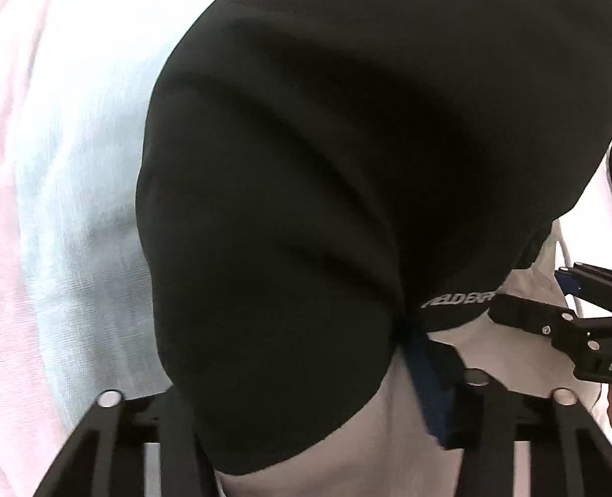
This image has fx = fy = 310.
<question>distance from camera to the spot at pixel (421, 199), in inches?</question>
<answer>~2.6 inches</answer>
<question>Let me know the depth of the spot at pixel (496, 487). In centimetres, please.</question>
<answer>~3.8 centimetres</answer>
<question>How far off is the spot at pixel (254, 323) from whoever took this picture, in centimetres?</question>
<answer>~6.6 centimetres</answer>
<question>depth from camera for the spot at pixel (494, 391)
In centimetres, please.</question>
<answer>~6.5 centimetres</answer>
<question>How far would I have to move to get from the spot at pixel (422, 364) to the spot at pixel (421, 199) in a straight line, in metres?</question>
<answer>~0.049 metres</answer>
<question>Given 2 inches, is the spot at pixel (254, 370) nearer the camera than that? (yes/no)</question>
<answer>no</answer>
